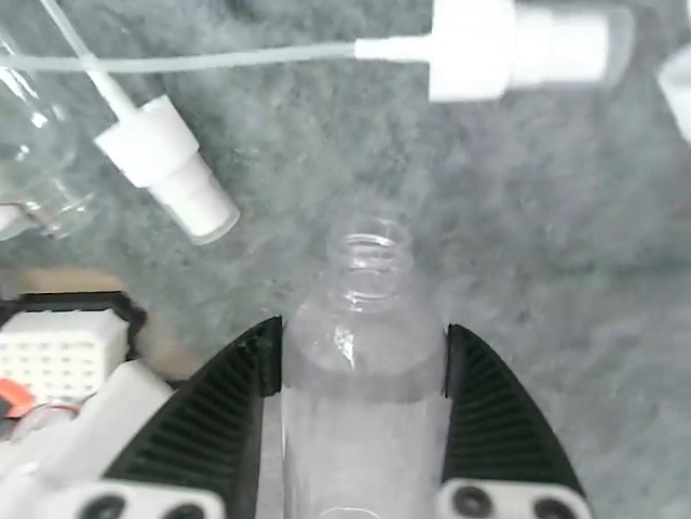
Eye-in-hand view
Estimate how far from the lens the surface at (x=549, y=190) is.
A) 29.2 cm B) 122.1 cm C) 59.7 cm D) 14.3 cm
D)
In this image, which is closer: the surface at (x=226, y=477) or the surface at (x=626, y=49)?
A) the surface at (x=226, y=477) B) the surface at (x=626, y=49)
A)
Under 9 cm from the camera, the surface at (x=343, y=204)?
A) No B) Yes
A)
How far does the camera sit from the surface at (x=136, y=257)?
A) 18.4 cm B) 35.8 cm
A)
Could you estimate how far the surface at (x=667, y=236) is from the camera?
A) 14.3 cm B) 6.7 cm
A)
distance camera the surface at (x=85, y=195)
A) 17.3 cm B) 12.0 cm
A)
